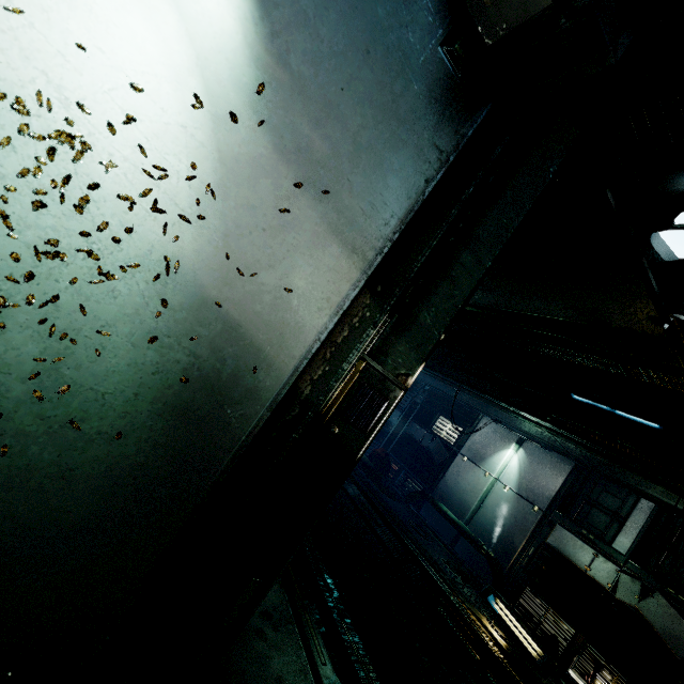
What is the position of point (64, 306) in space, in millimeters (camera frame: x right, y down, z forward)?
(-758, -98, 935)

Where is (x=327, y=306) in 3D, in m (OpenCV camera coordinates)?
(-0.05, -0.13, 1.26)

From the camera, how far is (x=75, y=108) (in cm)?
86

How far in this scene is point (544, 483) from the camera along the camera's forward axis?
10234mm

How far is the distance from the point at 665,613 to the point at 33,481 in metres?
11.3

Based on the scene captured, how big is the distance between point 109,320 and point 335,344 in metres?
0.73

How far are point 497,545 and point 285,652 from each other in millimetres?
9069

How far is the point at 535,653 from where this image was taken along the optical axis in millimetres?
7008

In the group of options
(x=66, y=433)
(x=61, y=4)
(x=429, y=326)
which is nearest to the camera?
(x=61, y=4)

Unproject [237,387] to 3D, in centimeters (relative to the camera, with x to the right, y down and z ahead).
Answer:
(-36, 16, 119)

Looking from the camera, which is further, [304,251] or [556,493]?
[556,493]

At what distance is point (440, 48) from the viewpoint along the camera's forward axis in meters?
1.23

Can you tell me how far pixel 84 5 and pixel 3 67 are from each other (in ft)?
0.79

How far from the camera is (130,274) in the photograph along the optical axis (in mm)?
983

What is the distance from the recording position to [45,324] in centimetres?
93

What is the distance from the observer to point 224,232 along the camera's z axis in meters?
1.06

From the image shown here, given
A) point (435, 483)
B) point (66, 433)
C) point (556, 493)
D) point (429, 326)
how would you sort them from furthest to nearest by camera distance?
point (435, 483) > point (556, 493) > point (429, 326) > point (66, 433)

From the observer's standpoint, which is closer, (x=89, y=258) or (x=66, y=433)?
(x=89, y=258)

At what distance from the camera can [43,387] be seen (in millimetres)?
956

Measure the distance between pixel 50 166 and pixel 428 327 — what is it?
4.36 ft

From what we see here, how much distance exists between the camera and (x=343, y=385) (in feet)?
4.50

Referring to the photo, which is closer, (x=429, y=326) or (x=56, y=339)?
(x=56, y=339)

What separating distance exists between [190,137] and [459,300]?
1.17 meters
